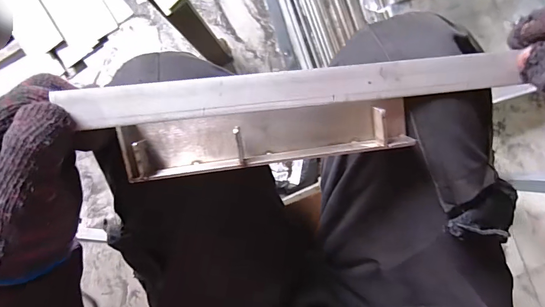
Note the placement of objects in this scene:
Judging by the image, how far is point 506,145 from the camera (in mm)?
712

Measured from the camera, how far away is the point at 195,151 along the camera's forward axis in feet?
0.862

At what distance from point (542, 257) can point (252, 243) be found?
2.312 feet

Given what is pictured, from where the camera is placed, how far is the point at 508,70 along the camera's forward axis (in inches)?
9.95

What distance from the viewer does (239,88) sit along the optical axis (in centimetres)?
22.9

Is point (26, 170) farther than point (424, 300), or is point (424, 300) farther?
point (424, 300)

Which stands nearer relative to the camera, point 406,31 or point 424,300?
point 406,31

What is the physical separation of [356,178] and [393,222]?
1.79 inches

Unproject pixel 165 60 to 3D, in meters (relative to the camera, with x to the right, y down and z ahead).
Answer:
(-0.089, -0.078, 0.286)

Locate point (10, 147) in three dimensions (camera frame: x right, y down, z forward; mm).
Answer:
(-146, -3, 191)

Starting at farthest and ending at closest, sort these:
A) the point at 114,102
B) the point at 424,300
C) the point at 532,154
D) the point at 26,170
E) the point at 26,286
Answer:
the point at 532,154
the point at 424,300
the point at 26,286
the point at 114,102
the point at 26,170

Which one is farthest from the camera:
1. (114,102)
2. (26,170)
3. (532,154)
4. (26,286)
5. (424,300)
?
(532,154)

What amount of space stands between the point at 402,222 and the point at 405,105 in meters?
0.093

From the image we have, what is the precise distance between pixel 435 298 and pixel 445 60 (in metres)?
0.190

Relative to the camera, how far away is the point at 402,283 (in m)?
0.290

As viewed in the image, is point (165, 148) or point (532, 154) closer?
point (165, 148)

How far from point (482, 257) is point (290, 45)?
549 millimetres

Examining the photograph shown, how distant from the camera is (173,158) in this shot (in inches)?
10.48

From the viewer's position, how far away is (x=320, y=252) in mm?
368

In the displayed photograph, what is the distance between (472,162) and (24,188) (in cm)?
29.9

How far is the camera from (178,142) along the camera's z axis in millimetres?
262

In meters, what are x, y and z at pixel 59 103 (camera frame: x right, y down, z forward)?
(-0.133, -0.031, 0.213)

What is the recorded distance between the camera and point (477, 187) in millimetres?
264
